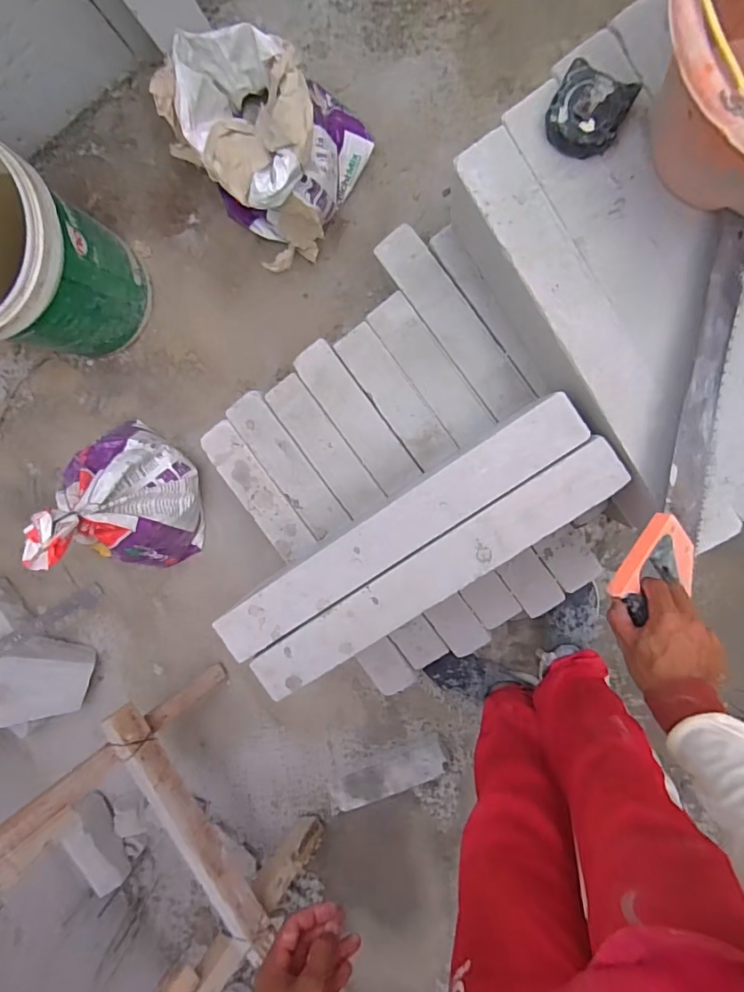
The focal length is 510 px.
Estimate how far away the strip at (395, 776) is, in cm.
114.6
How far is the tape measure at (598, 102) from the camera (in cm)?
58.7
